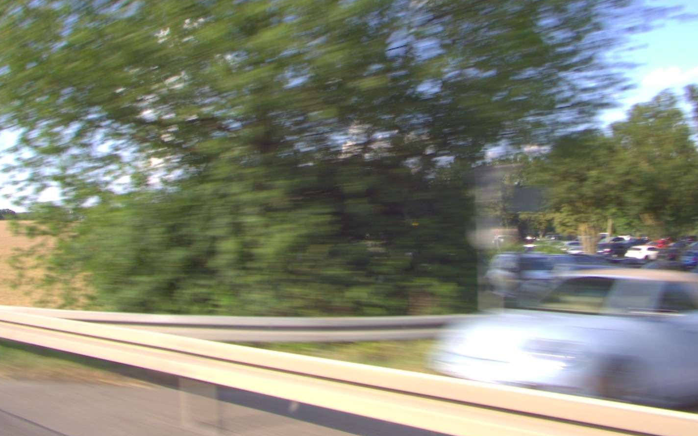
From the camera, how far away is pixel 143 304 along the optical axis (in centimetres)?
850

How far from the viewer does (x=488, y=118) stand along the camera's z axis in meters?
7.82

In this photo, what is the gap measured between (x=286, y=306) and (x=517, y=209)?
18.0 ft

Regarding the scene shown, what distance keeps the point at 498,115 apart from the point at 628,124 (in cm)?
2370

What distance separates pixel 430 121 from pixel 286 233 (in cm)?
313

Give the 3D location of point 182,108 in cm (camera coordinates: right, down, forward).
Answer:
(-232, -147, 683)

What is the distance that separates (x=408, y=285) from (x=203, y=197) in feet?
13.6

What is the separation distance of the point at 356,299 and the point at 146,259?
4.04 metres

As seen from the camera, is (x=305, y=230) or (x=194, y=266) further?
(x=194, y=266)

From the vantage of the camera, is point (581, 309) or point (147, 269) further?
point (147, 269)

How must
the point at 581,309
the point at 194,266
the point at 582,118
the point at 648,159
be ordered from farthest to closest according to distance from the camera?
1. the point at 648,159
2. the point at 582,118
3. the point at 194,266
4. the point at 581,309

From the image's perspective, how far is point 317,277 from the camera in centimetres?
784

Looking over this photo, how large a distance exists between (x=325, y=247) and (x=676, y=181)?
26320 mm

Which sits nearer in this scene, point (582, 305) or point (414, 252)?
point (582, 305)

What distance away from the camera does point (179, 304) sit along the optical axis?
27.8 ft

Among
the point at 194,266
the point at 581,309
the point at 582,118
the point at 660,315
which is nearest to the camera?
the point at 660,315

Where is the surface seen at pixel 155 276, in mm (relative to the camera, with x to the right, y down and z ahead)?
(-3349, 972, 8405)

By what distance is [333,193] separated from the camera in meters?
9.03

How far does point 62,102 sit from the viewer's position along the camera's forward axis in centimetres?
956

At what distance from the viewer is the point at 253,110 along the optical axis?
6.73 meters

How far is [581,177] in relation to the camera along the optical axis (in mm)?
29343

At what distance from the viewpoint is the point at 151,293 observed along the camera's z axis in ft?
27.3

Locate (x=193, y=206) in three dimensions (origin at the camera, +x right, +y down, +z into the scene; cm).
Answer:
(-282, -19, 885)
